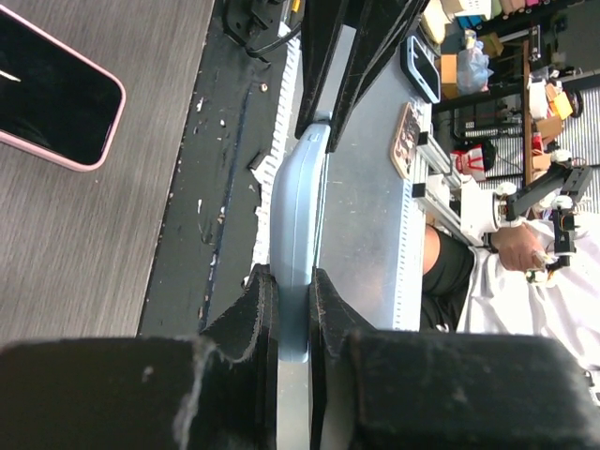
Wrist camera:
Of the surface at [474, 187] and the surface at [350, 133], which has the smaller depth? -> the surface at [350, 133]
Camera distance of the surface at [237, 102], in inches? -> 14.9 in
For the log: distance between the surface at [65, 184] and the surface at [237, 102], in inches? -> 7.5 in
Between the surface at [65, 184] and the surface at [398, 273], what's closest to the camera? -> the surface at [65, 184]
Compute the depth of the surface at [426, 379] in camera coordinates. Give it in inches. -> 1.2 in
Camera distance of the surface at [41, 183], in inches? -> 9.4 in
